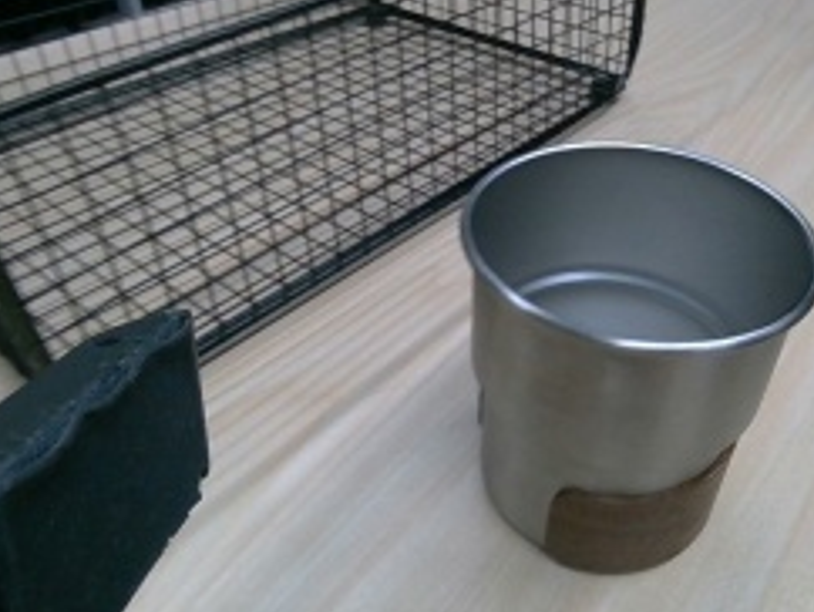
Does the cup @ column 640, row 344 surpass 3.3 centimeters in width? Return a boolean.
true
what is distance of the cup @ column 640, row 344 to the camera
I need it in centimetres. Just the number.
13.0
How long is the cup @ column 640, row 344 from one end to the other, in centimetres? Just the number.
10.7
